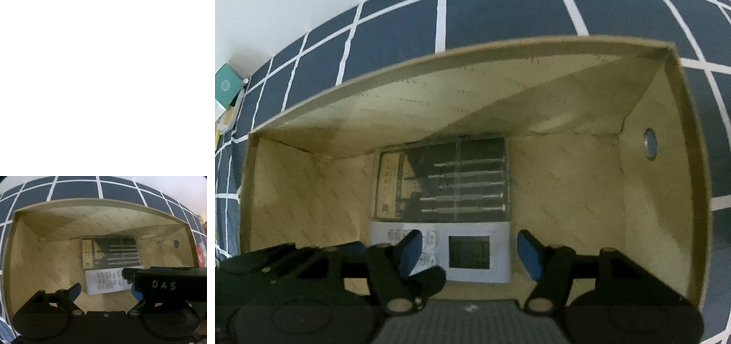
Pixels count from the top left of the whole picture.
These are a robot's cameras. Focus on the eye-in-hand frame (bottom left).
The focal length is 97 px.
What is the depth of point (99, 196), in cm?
23.3
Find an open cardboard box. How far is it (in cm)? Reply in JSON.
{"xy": [51, 258], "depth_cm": 17.3}
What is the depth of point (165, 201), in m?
0.316
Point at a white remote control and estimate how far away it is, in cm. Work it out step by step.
Position in the image: (107, 282)
Endpoints: (107, 268), (110, 292)
Size in pixels = √((110 - 107)² + (292 - 268)²) = 24 px
Actual size ≈ 4.2 cm
Distance from the camera = focal length × actual size / size in pixels = 97 × 4.2 / 24 = 17.0 cm
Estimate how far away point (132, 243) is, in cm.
20.9
